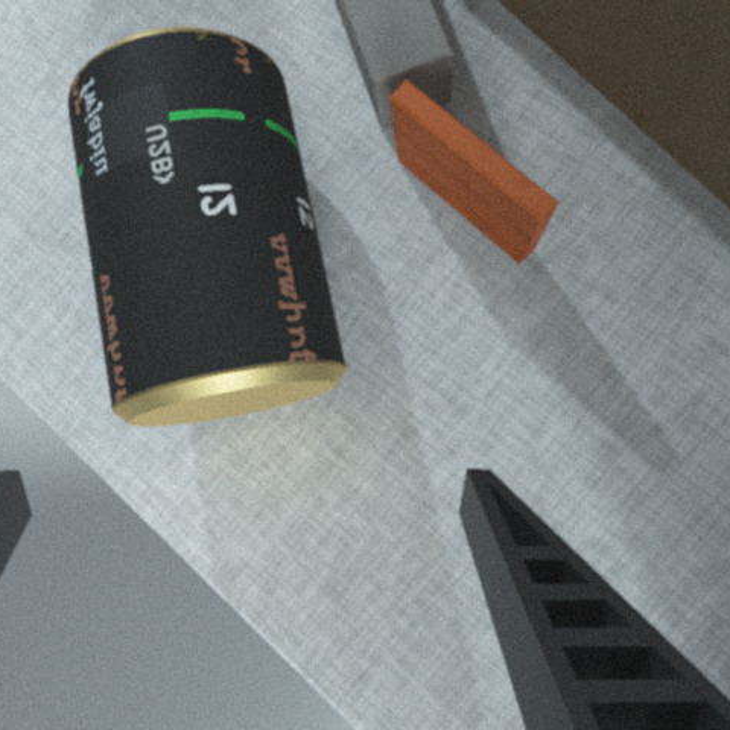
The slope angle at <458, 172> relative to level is 90°.
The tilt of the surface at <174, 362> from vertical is 85°.
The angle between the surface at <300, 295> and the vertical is 32°.
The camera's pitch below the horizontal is 80°.
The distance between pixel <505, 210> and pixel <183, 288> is 10 cm.
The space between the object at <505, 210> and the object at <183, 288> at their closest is 3 cm.
